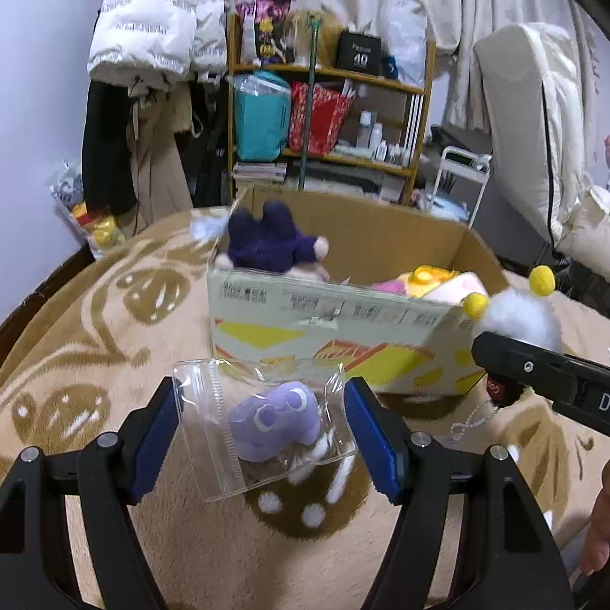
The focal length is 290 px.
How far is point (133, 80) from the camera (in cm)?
55.5
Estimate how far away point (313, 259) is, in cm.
16.7
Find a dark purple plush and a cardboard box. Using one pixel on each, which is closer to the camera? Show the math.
Dark purple plush: pixel (269, 244), depth ≈ 15.8 cm
Cardboard box: pixel (409, 346), depth ≈ 18.2 cm
Depths: 15.8 < 18.2
Closer: dark purple plush
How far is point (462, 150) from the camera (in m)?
0.65
